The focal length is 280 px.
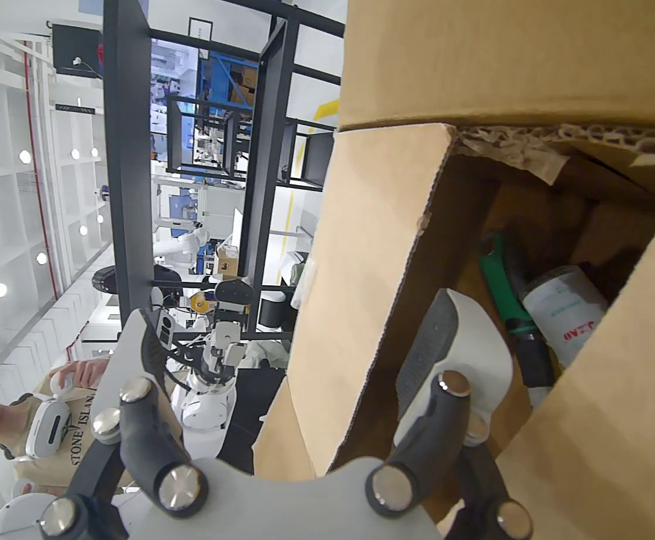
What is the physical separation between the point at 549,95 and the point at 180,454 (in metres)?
0.130

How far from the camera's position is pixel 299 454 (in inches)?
9.27

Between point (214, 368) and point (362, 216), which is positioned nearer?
point (362, 216)

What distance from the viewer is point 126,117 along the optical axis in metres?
0.560

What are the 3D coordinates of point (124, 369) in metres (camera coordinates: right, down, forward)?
(-0.062, 0.031, 0.081)

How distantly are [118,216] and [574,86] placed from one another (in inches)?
28.29

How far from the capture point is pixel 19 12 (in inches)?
92.84

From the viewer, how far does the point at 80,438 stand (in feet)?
2.233

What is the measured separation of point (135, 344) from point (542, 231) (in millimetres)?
269

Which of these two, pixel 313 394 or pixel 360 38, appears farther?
pixel 313 394

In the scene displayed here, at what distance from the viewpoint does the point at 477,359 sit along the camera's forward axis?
0.260 ft

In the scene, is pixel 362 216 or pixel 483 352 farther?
pixel 362 216

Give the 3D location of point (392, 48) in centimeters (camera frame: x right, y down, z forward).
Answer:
(3.1, -10.5, 13.7)

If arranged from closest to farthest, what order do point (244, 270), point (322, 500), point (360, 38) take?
point (322, 500)
point (360, 38)
point (244, 270)

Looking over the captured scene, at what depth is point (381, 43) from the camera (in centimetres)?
14.6

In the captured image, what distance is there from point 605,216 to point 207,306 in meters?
0.773

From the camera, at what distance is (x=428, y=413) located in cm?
6.9

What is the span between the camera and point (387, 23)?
0.138 metres

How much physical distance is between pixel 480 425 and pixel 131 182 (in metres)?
0.767

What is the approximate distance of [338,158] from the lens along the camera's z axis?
0.202 m

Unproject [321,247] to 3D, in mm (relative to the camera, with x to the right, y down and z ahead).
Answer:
(-6, -15, 228)

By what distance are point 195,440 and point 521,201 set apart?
573 millimetres

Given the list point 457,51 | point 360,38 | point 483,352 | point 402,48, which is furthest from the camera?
point 360,38
